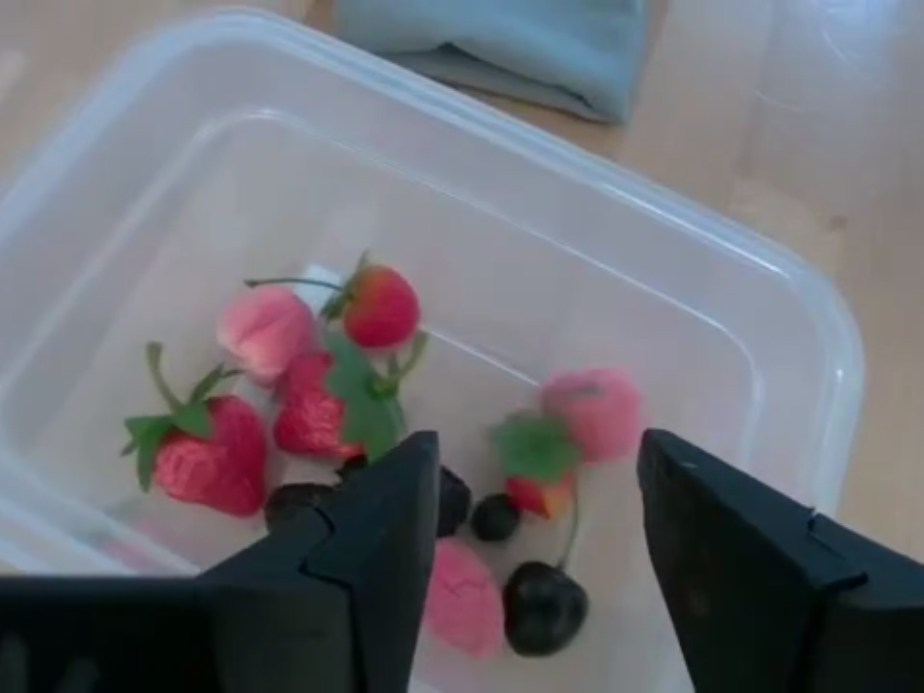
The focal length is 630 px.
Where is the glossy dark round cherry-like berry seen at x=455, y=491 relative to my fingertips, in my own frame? 0.5 inches to the left; 1.7 inches down; 2.3 inches forward.
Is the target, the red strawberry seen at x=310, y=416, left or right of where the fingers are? Left.
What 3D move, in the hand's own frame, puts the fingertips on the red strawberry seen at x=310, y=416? 2.2 inches to the left; 0.9 inches down; 2.5 inches forward.
